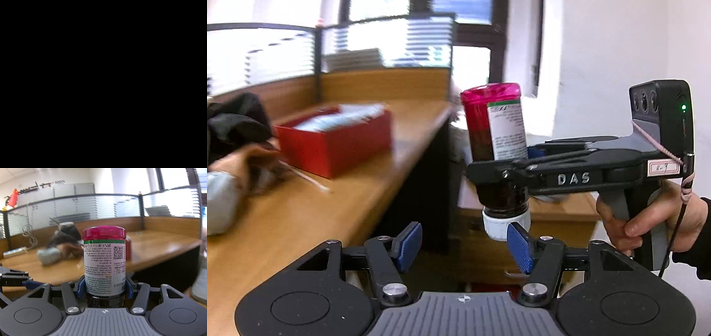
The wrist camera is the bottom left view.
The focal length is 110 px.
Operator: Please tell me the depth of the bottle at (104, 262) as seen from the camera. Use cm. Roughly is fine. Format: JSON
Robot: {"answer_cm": 9}
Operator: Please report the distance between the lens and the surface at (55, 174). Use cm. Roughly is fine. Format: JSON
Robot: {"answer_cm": 218}
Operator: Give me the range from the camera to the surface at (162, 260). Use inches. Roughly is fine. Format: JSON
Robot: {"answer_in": 14}
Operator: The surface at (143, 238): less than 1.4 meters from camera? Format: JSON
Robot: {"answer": true}
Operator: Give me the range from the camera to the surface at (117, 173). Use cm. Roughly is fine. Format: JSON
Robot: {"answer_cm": 143}
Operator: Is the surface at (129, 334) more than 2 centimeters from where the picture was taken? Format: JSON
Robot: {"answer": true}
